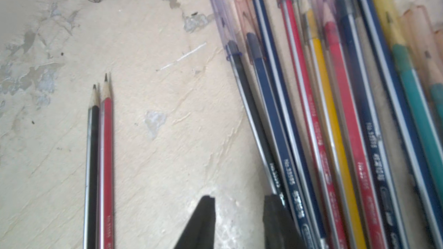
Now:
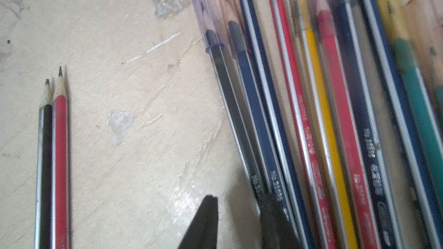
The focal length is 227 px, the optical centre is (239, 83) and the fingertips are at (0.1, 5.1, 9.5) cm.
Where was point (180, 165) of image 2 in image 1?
[206, 156]
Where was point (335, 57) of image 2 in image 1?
[340, 61]
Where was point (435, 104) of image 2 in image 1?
[431, 101]
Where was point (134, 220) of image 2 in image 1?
[167, 204]
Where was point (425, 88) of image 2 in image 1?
[420, 87]
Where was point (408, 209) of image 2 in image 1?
[409, 194]
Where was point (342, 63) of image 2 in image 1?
[346, 66]
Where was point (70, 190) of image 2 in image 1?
[113, 178]
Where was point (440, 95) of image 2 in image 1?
[435, 93]
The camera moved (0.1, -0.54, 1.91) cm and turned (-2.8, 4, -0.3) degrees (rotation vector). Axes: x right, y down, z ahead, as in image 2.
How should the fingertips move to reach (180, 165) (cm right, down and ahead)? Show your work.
In image 1: (206, 156)
Lens distortion: small
Corrected for the turn = (206, 156) rotated by (2.8, -4, 0.3) degrees = (190, 145)
Parallax in y = 145 - 165 = -20 px
Pixels from centre = 145 - 83 = 62 px
Depth = (focal length · move down - pixels from centre · move ahead) / parallax = (227 · (-0.54) - 62 · 1.91) / (-20) = (-122.58 - 118.42) / (-20) = -241 / (-20) = 12.1 cm
Right of the camera ≈ -3.1 cm
Down from the camera ≈ 4.1 cm
From the fingertips = (right, down, depth) - fingertips = (-3.1, 4.1, 12.1) - (0.1, 5.1, 9.5) = (-3.2, -1.0, 2.6) cm
Between the fingers? no
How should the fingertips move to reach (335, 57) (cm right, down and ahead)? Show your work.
In image 1: (340, 61)
Lens distortion: small, but non-square pixels can throw off triangulation
Estimated depth ≈ 10.6 cm
Right of the camera = (x - centre x) · depth / focal length = (335 - 239) · 10.6 / 227 = 4.5 cm
Down from the camera = (y - centre y) · depth / focal length = (57 - 83) · 10.6 / 227 = -1.2 cm
From the fingertips = (right, down, depth) - fingertips = (4.5, -1.2, 10.6) - (0.1, 5.1, 9.5) = (4.4, -6.3, 1.1) cm
Between the fingers? no
